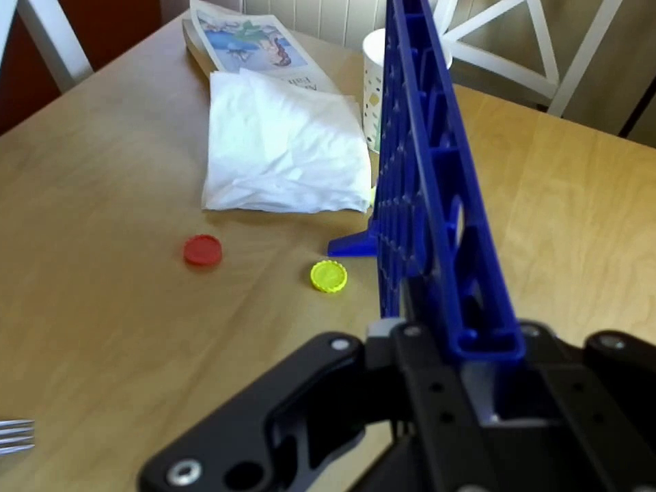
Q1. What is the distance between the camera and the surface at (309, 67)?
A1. 61.7 centimeters

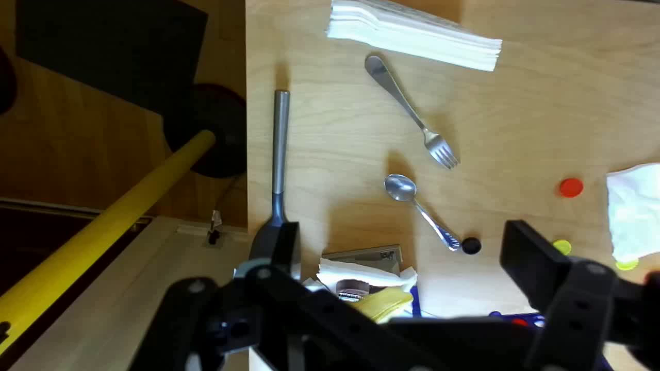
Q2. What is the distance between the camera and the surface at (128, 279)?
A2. 125.7 centimeters

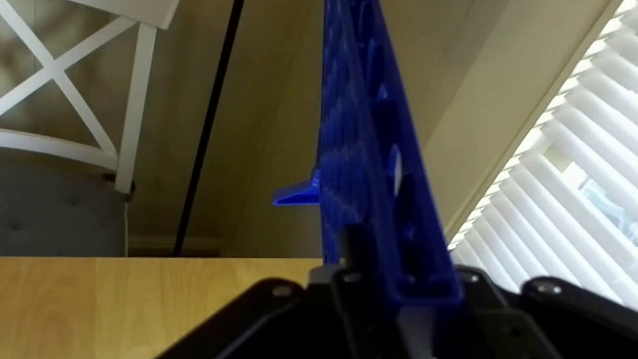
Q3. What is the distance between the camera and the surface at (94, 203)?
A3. 100.4 centimeters

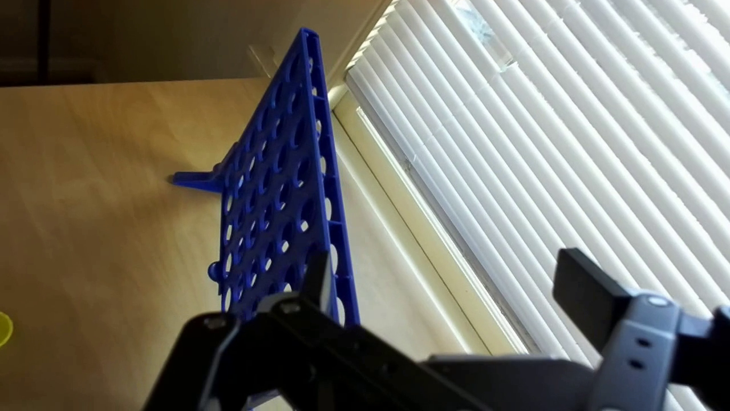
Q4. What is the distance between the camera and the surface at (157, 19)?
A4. 102.0 centimeters

